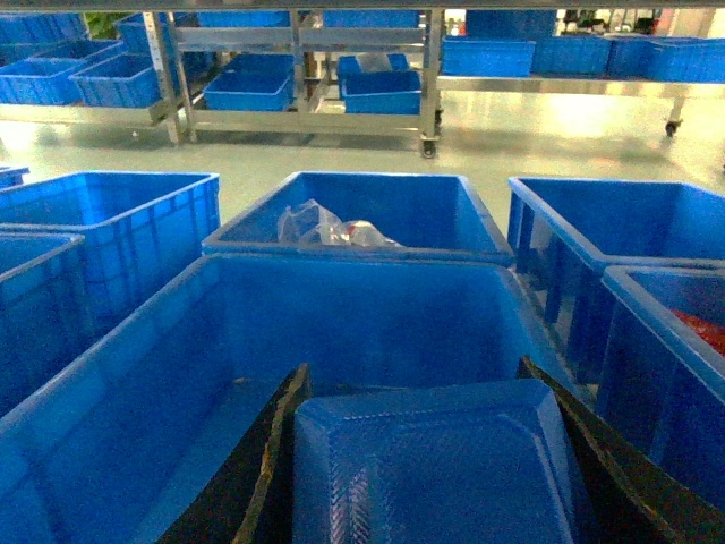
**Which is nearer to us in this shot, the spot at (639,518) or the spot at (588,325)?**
The spot at (639,518).

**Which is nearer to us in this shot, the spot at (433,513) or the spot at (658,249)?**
The spot at (433,513).

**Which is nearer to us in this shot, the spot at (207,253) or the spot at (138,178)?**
The spot at (207,253).

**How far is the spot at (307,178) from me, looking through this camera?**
Approximately 0.916 metres.

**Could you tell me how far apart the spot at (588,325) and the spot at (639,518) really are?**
Approximately 0.496 metres.

